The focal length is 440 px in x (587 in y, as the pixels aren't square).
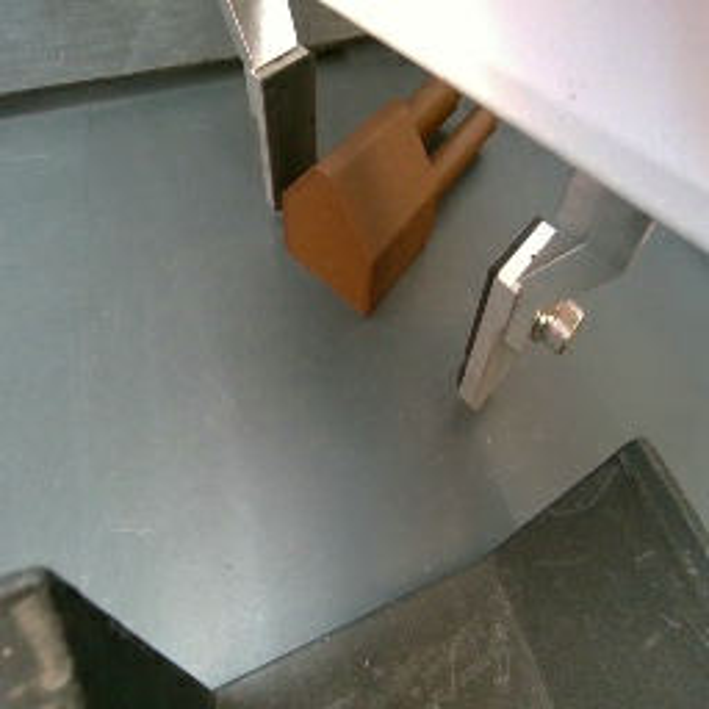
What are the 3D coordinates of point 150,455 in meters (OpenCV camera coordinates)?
(-0.057, 0.022, 0.127)

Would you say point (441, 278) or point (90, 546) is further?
point (441, 278)

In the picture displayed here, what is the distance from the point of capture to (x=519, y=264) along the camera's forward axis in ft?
0.336

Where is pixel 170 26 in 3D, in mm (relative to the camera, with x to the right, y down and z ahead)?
(-85, -121, 208)

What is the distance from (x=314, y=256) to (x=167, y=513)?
0.079 meters

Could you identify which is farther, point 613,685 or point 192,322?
point 192,322

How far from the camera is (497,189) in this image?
0.617 ft

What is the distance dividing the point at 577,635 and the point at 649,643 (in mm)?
13

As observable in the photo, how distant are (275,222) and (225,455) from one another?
0.078 m

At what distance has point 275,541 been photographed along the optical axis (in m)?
0.116

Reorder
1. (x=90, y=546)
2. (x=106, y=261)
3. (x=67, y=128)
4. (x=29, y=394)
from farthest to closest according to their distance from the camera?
(x=67, y=128)
(x=106, y=261)
(x=29, y=394)
(x=90, y=546)

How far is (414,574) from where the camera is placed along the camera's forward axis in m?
0.113

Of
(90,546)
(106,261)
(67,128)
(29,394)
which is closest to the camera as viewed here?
(90,546)

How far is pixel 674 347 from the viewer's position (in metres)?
0.151

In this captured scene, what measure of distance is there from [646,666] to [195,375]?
0.128m

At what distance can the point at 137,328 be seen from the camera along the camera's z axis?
0.148m

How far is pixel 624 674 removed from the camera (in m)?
0.087

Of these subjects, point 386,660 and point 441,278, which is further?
point 441,278

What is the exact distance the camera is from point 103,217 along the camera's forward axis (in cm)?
17.3

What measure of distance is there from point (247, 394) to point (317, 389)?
22mm

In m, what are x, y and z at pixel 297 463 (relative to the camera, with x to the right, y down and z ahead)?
(-0.014, 0.023, 0.127)

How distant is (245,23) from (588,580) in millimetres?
150

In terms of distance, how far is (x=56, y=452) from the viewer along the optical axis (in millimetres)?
126
